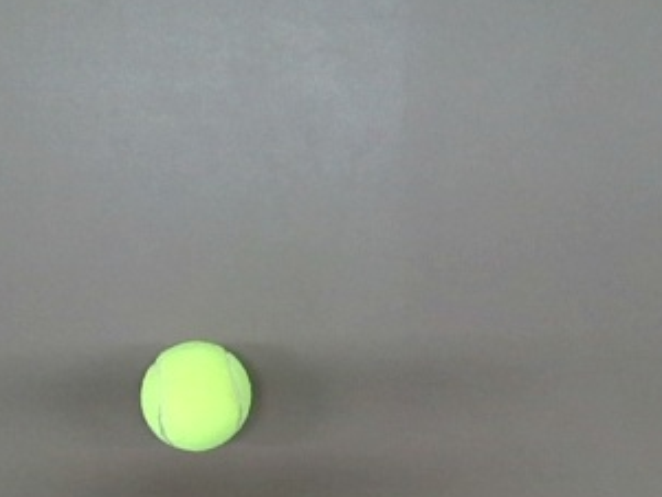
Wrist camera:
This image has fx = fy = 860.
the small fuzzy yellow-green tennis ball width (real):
6.3 cm
